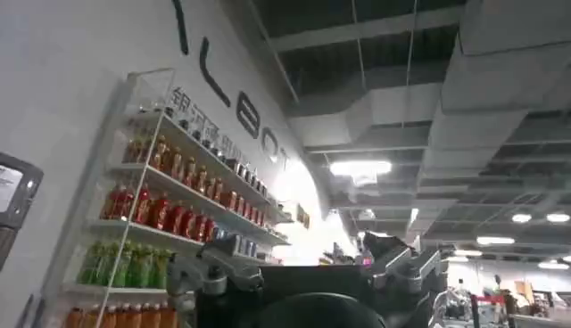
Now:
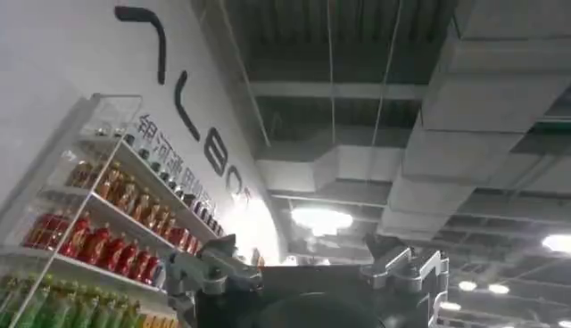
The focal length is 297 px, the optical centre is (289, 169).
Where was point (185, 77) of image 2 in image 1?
[206, 43]
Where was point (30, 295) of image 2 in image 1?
[118, 259]
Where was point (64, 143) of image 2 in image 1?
[114, 123]
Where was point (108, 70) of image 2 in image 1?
[136, 49]
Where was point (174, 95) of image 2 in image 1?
[200, 64]
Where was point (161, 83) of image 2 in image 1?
[186, 53]
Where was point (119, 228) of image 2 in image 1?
[176, 195]
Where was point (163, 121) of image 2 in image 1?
[194, 92]
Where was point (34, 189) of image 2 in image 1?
[99, 169]
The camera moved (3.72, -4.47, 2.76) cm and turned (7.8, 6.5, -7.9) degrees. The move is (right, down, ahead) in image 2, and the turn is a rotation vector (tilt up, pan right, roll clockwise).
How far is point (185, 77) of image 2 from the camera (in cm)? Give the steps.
Same point in image 1: (206, 43)
Lens distortion: small
With the camera's turn undone = (206, 43) rotated by (-7.8, -6.5, 7.9) degrees = (189, 73)
Disparity in x = 189 − 185 = 4 px, too small to triangulate
Depth ≈ 283.9 cm
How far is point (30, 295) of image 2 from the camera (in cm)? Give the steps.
Same point in image 1: (118, 259)
Lens distortion: small
With the camera's turn undone = (118, 259) rotated by (-7.8, -6.5, 7.9) degrees = (44, 284)
Disparity in x = 44 − 30 = 14 px
Pixels from centre = 44 − 289 = -245 px
Depth = (focal length × move right − pixels from centre × move ahead) ÷ disparity = (297 × 3.72 − (-245) × 2.76) ÷ 14 = (1104.84 − (-676.2)) ÷ 14 = 1781.04 ÷ 14 = 127.2 cm
